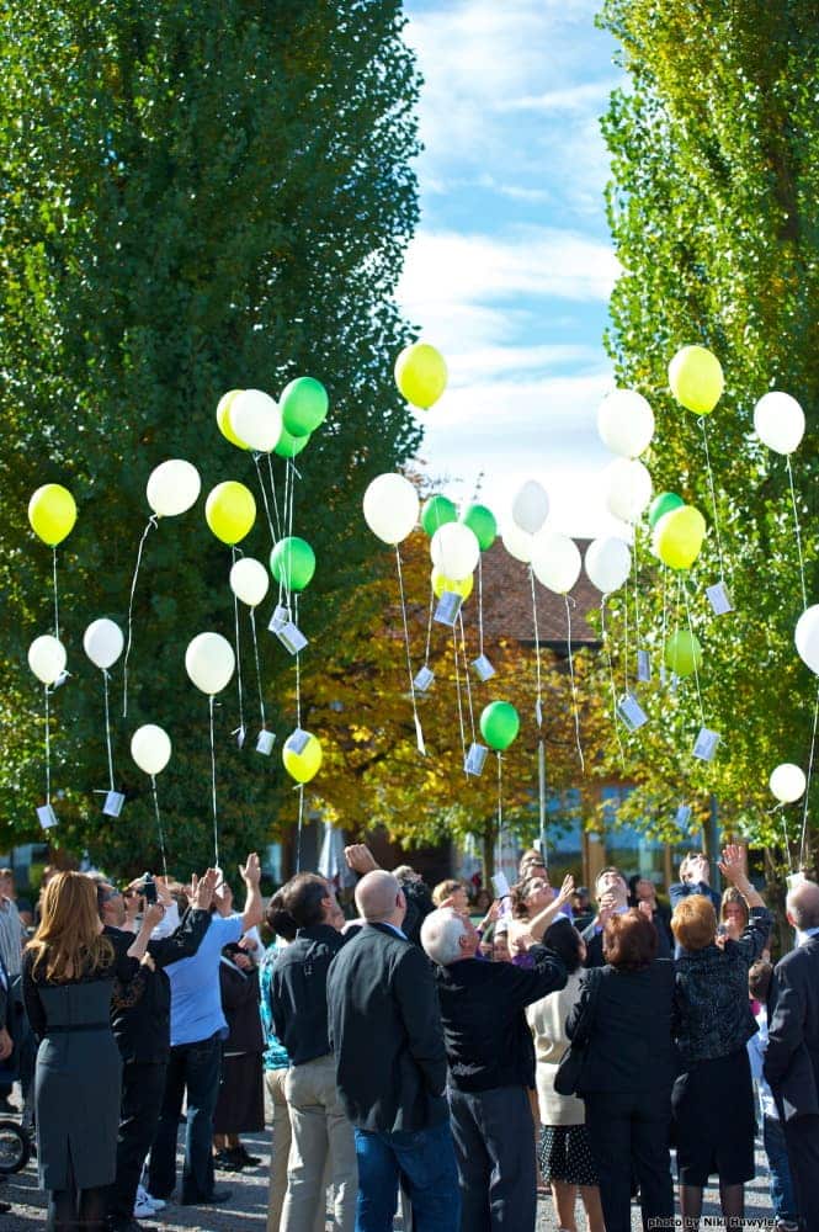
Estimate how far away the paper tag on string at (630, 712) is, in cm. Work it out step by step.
Opposite edges: (621, 697), (641, 728)
True size ≈ 24.0 cm
Size in pixels = √((641 - 621)² + (728 - 697)²) = 37 px
Focal length ≈ 1540 px
Depth = focal length × true size / size in pixels = 1540 × 24.0 / 37 = 998.9 cm
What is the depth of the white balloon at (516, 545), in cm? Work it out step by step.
Opposite edges: (501, 532), (532, 553)
True size ≈ 30.9 cm
Size in pixels = √((532 - 501)² + (553 - 532)²) = 37 px
Depth = focal length × true size / size in pixels = 1540 × 30.9 / 37 = 1286.1 cm
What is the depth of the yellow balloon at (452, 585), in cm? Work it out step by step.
Opposite edges: (431, 583), (474, 587)
True size ≈ 34.1 cm
Size in pixels = √((474 - 431)² + (587 - 583)²) = 43 px
Depth = focal length × true size / size in pixels = 1540 × 34.1 / 43 = 1221.3 cm
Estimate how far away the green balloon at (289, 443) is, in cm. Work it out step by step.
Opposite edges: (275, 454), (309, 435)
True size ≈ 31.8 cm
Size in pixels = √((309 - 275)² + (454 - 435)²) = 39 px
Depth = focal length × true size / size in pixels = 1540 × 31.8 / 39 = 1255.7 cm
